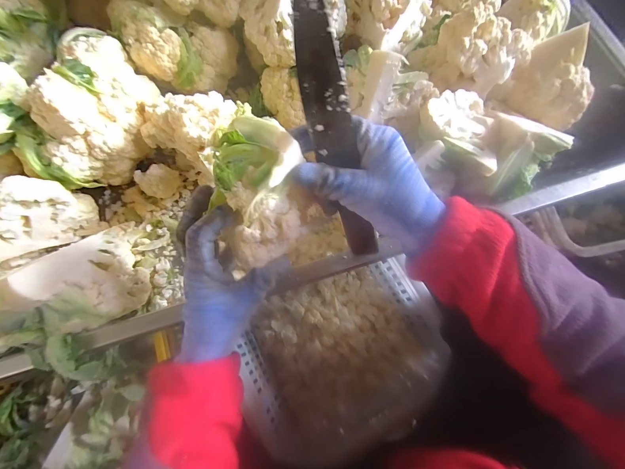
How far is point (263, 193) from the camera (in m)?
0.199
